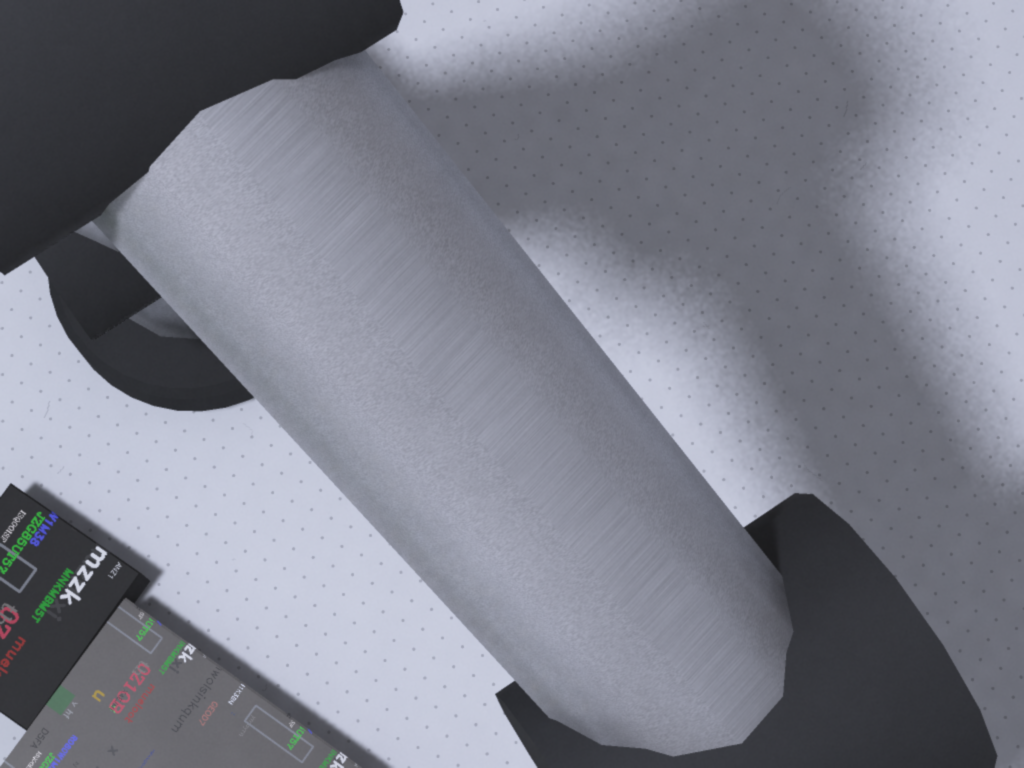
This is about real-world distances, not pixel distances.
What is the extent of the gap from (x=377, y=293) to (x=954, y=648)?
57.2cm

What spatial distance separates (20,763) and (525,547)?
1.605 ft

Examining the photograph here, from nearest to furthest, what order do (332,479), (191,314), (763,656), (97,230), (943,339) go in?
(191,314), (332,479), (763,656), (97,230), (943,339)

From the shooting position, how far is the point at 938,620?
1.034 meters

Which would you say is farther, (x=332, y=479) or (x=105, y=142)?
(x=332, y=479)

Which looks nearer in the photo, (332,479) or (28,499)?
(332,479)

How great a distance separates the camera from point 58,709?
3.264 feet

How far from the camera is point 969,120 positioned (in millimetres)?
1082

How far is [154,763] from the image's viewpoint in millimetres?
990

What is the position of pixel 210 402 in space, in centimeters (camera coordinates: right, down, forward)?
(-13.3, 0.8, 103.4)

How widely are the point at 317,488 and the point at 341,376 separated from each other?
0.518m

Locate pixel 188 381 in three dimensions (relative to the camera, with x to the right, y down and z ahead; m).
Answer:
(-0.140, -0.001, 1.020)

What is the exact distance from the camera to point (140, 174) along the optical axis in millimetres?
498

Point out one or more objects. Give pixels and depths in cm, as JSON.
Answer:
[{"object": "box", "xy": [50, 601], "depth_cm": 100.7}]

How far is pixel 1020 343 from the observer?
106.0 centimetres

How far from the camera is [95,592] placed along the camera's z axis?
3.308ft

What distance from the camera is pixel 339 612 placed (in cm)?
103.5

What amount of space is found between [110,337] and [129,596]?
0.113 m
